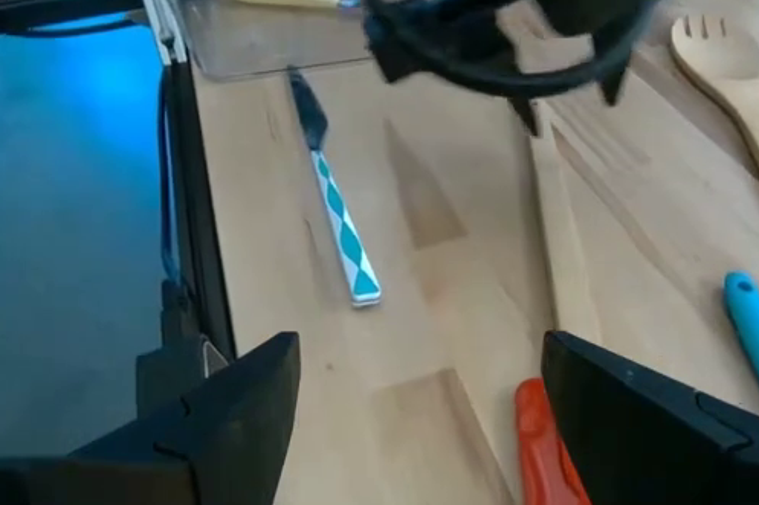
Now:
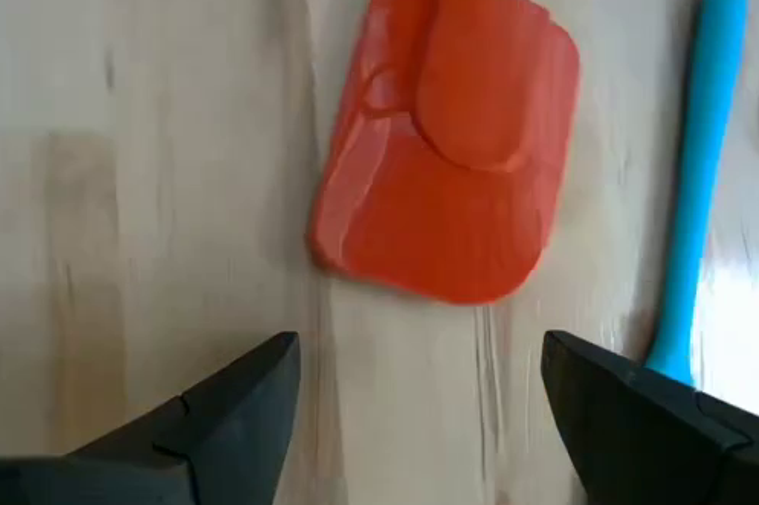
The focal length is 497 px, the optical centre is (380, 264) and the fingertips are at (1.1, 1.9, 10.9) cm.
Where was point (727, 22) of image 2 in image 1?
[753, 315]
